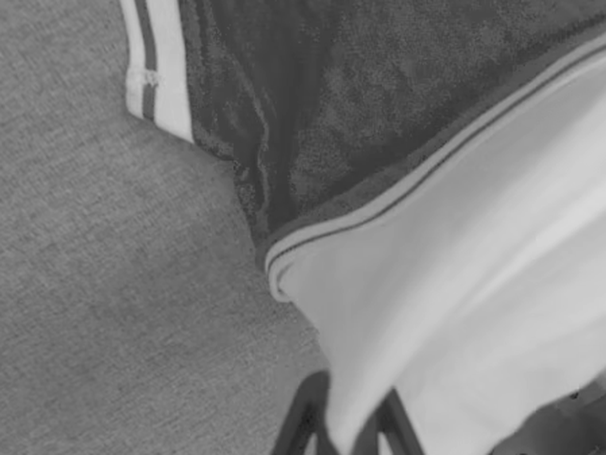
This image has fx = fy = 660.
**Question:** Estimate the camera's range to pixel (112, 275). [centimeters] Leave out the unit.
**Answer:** 21.1

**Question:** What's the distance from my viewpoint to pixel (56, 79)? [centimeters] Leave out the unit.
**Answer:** 20.3

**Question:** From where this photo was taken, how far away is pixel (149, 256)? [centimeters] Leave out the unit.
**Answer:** 21.3

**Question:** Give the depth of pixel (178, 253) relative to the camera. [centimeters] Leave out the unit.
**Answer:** 21.5

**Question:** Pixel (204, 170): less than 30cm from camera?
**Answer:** Yes.

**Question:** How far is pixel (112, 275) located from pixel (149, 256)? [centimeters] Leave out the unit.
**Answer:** 1.3

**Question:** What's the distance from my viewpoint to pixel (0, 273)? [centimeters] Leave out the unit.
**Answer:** 20.3

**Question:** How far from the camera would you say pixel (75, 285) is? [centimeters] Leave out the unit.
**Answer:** 20.8

